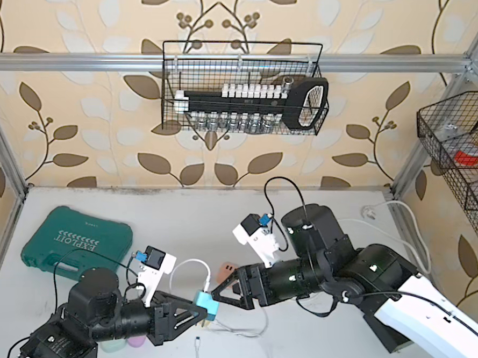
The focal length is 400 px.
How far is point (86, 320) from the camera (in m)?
0.543
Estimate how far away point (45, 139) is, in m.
1.128
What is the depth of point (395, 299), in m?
0.466
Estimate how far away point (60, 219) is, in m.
1.104
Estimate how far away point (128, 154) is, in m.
1.172
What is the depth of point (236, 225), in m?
0.653
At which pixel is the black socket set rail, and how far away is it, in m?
(207, 111), 0.869 m
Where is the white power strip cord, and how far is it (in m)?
(368, 212), 1.131 m
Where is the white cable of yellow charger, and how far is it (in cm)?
(267, 343), 91.6 cm
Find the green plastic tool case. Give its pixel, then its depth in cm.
(67, 243), 104.0 cm
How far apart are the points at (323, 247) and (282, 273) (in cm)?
8.9
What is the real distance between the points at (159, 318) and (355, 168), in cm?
86.8
